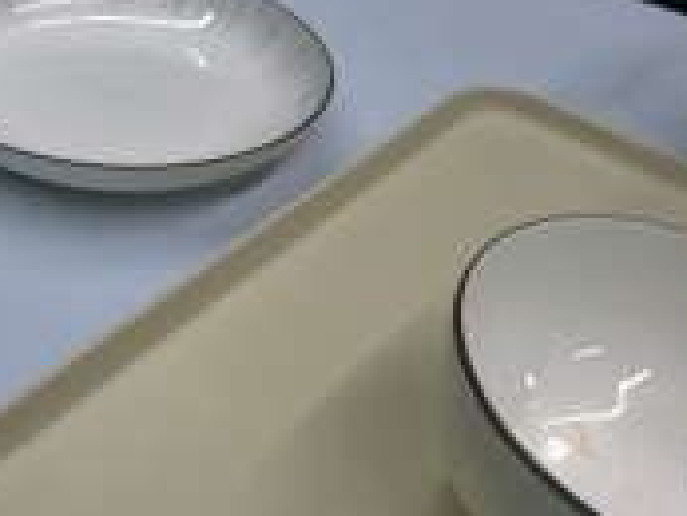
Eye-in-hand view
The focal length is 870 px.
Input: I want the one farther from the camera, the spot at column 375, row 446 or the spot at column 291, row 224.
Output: the spot at column 291, row 224
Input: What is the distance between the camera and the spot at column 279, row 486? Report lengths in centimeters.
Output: around 24.1 centimeters
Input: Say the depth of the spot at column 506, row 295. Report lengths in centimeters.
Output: around 24.1 centimeters
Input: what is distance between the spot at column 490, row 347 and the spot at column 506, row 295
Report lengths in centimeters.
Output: around 1.6 centimeters
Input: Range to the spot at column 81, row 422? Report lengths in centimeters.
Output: around 24.1 centimeters
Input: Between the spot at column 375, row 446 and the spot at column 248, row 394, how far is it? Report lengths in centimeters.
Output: around 4.0 centimeters
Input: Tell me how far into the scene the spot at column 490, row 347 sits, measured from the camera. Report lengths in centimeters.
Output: around 23.5 centimeters
